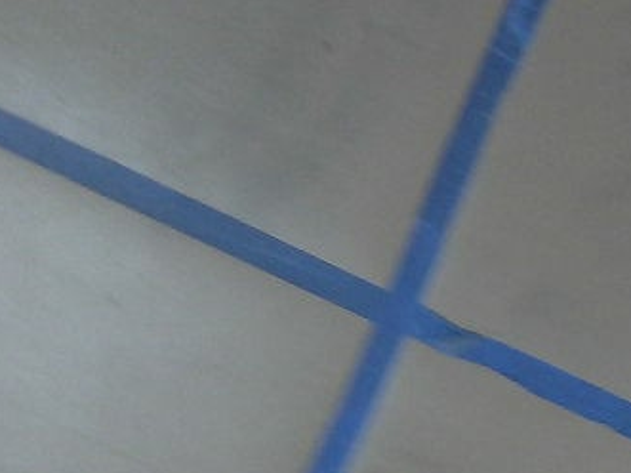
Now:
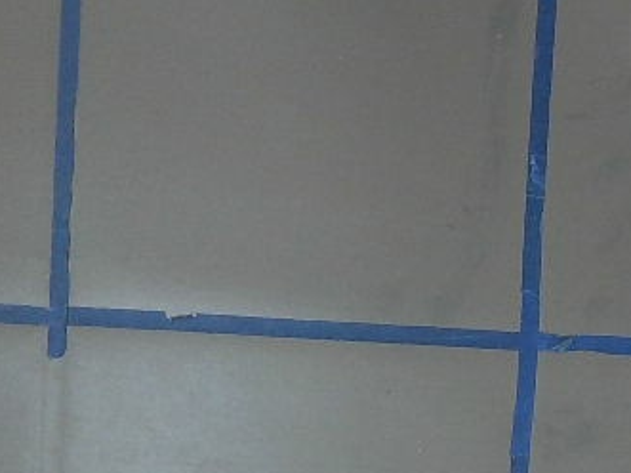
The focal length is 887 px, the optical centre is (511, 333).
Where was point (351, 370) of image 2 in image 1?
[270, 324]
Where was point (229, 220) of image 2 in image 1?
out of view
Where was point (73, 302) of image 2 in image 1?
out of view
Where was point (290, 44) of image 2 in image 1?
out of view
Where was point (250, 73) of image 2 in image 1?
out of view
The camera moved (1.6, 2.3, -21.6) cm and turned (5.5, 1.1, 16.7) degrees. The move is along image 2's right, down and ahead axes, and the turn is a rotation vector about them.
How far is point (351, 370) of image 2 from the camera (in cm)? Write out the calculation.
In image 1: (270, 324)
Lens distortion: small
With the camera's turn undone = (270, 324) rotated by (-5.5, -1.1, -16.7) degrees = (270, 482)
Shift in y = 482 − 370 = 112 px
Pixels from centre = 482 − 333 = 149 px
Depth = (focal length × move down − pixels from centre × move ahead) ÷ shift = (887 × 2.3 − 149 × (-21.6)) ÷ 112 = (2040.1 − (-3218.4)) ÷ 112 = 5258.5 ÷ 112 = 47.0 cm
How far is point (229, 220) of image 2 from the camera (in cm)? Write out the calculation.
In image 1: out of view, so can't triangulate
Estimated depth ≈ 46.3 cm
